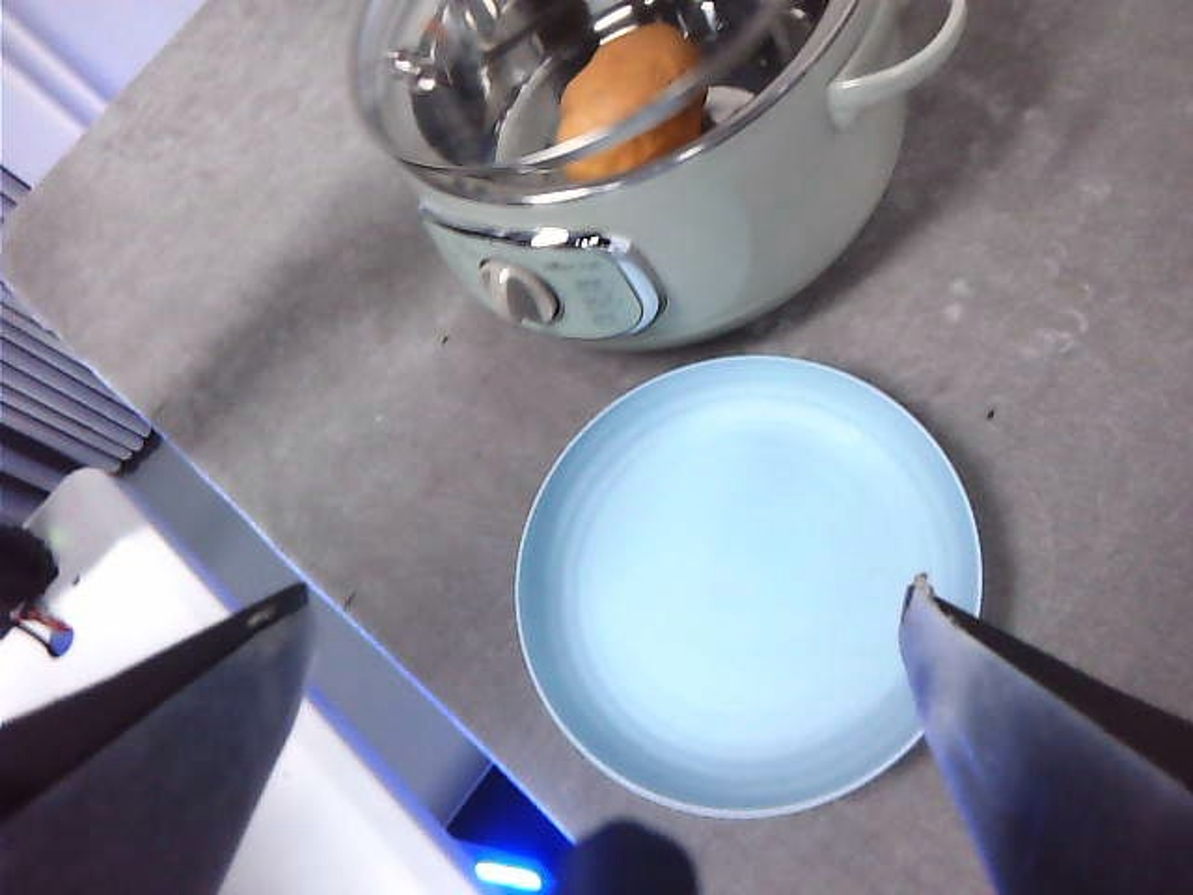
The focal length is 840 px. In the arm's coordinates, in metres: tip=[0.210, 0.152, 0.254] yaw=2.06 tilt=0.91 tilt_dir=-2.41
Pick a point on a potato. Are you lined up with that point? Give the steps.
Potato: at (630, 99)
Going straight down, the gripper lands at: (779, 791)
Gap right in the picture ≈ -0.032 m
Gap up in the picture ≈ 0.283 m
Picture right, in the arm's axes = (cos(yaw), sin(yaw)) = (cos(2.06), sin(2.06)) = (-0.470, 0.883)
Picture up, in the arm's axes = (-sin(yaw), cos(yaw)) = (-0.883, -0.470)
Move = gap right × picture right + gap up × picture up = -0.032 × (-0.470, 0.883) + 0.283 × (-0.883, -0.470) = (-0.235, -0.161) m
Target = tip + move = (0.210, 0.152) + (-0.235, -0.161) = (-0.025, -0.009) m
Distance to move = √((-0.235)² + (-0.161)²) = 0.285 m
Lined up (within 0.02 m)? 0.285 ≥ 0.02, so no
